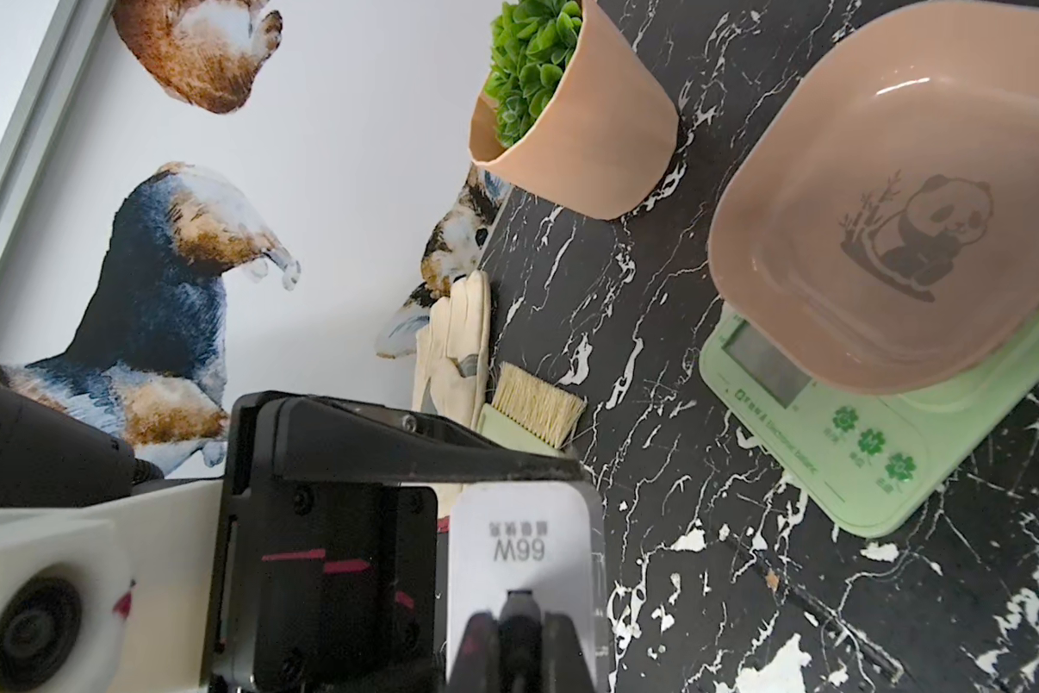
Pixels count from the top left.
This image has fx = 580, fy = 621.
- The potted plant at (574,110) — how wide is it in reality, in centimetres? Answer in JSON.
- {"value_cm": 13.6}
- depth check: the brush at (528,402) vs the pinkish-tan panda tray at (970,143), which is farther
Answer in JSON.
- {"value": "brush"}
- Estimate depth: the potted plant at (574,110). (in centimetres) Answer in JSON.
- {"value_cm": 38.0}
